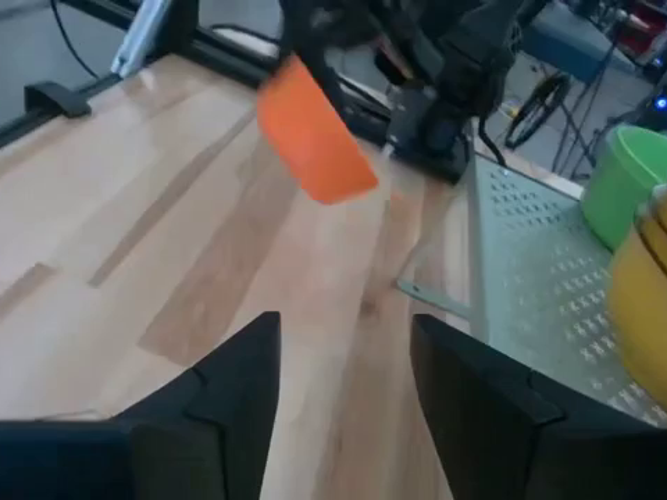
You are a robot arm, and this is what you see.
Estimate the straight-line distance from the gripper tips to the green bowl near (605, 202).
About 25.3 cm from the green bowl.
